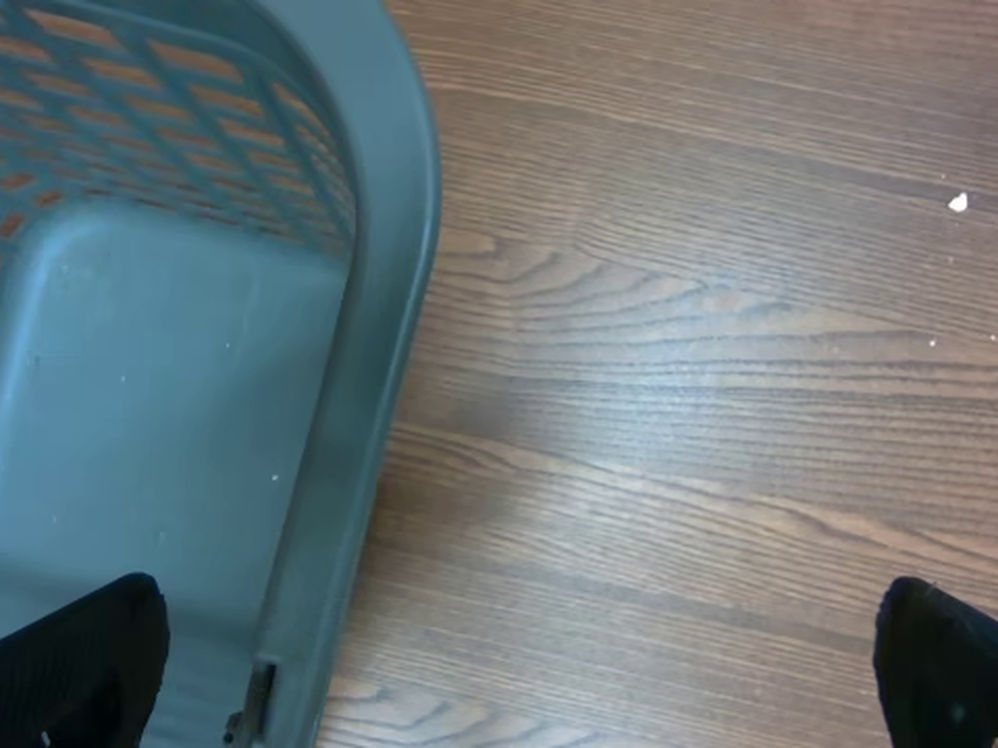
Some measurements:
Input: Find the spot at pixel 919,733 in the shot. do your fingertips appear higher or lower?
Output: Higher
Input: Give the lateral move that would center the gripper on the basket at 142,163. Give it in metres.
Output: Left 0.169 m
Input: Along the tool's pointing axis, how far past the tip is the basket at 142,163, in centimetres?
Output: ~24.7 cm
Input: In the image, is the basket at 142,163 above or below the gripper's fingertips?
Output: Above
